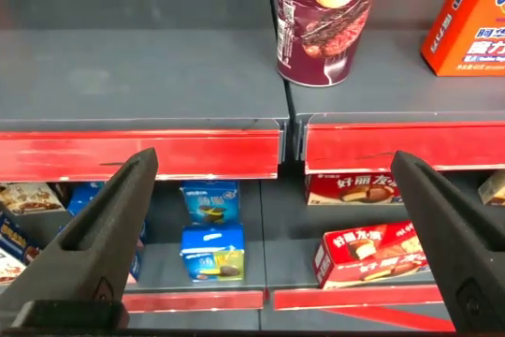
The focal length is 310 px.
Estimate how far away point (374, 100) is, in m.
0.246
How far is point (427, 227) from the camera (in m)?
0.099
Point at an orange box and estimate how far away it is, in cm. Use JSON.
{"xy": [494, 37], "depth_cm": 24.1}
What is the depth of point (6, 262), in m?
0.508
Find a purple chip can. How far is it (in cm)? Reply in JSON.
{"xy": [321, 37], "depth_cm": 22.7}
